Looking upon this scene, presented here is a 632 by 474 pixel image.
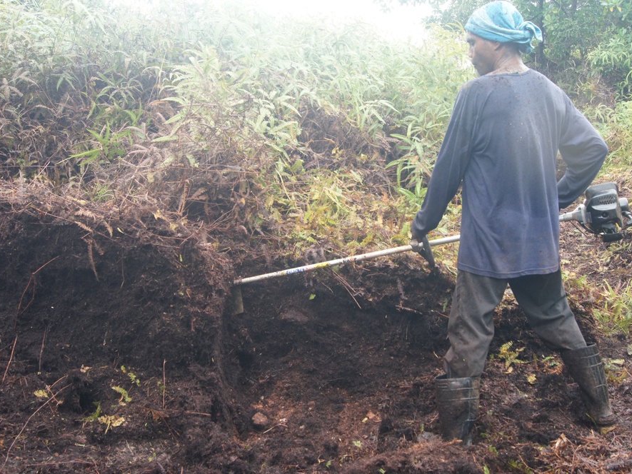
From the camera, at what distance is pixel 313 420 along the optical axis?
3125mm

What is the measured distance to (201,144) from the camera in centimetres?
371

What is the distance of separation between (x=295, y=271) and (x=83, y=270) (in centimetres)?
125

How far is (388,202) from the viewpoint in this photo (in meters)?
4.25

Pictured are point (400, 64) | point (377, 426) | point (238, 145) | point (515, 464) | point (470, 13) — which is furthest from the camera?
point (470, 13)

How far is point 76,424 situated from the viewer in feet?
9.46

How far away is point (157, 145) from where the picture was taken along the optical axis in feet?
13.2

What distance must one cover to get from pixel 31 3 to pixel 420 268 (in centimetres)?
442

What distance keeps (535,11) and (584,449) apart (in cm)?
666

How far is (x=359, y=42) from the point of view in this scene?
18.6 feet

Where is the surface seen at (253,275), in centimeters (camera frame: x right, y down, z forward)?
(-41, 25, 357)

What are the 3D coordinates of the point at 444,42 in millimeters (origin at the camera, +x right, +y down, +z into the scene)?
(1343, -2034, 5660)

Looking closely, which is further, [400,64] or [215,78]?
[400,64]

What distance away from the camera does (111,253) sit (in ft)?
10.4

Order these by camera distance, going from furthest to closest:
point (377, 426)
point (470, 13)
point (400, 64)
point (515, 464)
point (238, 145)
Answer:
point (470, 13)
point (400, 64)
point (238, 145)
point (377, 426)
point (515, 464)

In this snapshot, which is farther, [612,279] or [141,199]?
[612,279]

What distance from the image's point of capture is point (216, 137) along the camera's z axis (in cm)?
374

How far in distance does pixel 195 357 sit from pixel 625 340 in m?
2.69

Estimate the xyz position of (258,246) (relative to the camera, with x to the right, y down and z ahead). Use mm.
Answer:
(-384, 65, 3633)

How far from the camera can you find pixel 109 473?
2586 millimetres

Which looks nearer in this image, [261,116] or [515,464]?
[515,464]

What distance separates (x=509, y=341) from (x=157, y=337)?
2.10 metres

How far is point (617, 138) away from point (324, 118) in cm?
327
